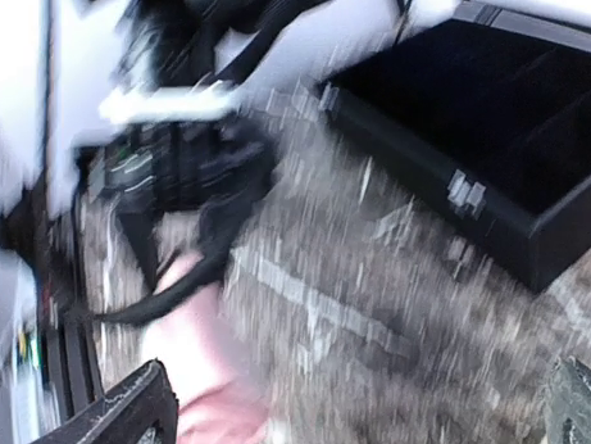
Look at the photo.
To be level with the black divider case seen at (530,125), the gripper must still advance 0.290 m.
To reach the black divider case seen at (530,125), the hand has to go right.
